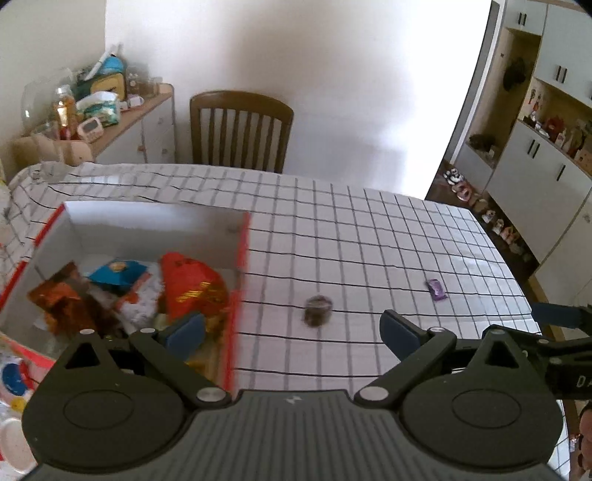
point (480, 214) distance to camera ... 205.9 centimeters
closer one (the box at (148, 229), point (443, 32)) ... the box at (148, 229)
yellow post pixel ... not in the image
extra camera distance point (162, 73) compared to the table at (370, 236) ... 40.8 centimeters
